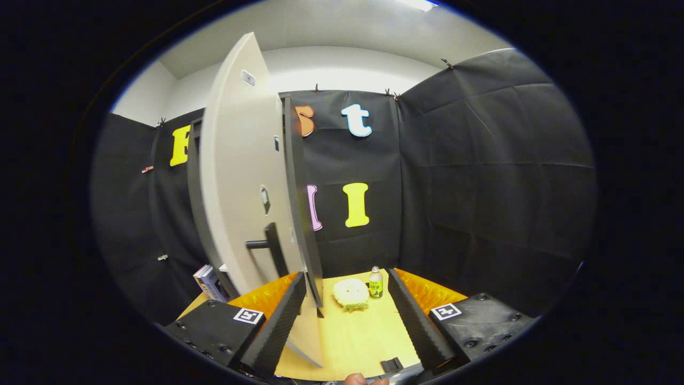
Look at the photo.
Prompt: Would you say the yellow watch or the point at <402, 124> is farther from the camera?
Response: I don't see a yellow watch.

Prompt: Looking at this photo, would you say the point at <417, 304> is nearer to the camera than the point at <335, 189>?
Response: Yes

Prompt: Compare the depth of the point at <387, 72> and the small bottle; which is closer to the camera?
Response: The small bottle

